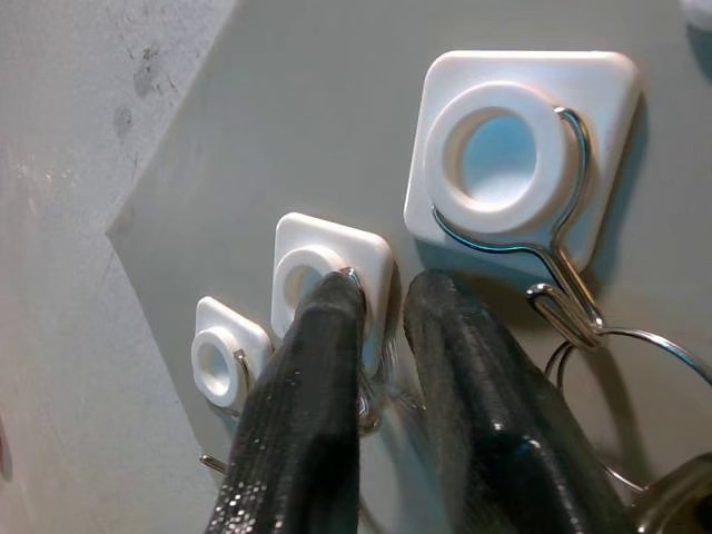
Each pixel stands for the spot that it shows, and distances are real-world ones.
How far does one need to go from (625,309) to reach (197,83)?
162 mm

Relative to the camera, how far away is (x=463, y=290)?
0.093m

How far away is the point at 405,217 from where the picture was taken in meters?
0.112

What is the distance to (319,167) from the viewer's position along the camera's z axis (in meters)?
0.137

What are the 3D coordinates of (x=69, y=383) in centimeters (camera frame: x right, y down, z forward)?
(-21.0, 8.7, 32.8)

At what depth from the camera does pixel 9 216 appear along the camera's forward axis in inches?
14.03

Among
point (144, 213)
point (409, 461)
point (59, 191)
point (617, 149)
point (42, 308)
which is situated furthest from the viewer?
point (42, 308)

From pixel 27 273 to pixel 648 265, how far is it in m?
0.409

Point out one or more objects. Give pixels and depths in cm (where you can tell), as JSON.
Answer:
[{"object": "thin metal key ring", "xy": [623, 356]}, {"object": "grey wall panel", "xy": [201, 134], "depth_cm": 17.5}]

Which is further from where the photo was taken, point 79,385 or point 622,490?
point 79,385

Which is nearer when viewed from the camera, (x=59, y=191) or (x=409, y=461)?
(x=409, y=461)

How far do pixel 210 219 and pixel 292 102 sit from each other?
0.063 metres

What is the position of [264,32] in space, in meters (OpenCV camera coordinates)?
(-0.030, -0.074, 0.143)

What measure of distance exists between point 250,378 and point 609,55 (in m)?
0.148

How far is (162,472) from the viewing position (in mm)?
246

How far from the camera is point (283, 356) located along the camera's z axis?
0.070 meters

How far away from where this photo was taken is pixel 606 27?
8.2cm

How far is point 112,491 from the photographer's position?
0.305 metres
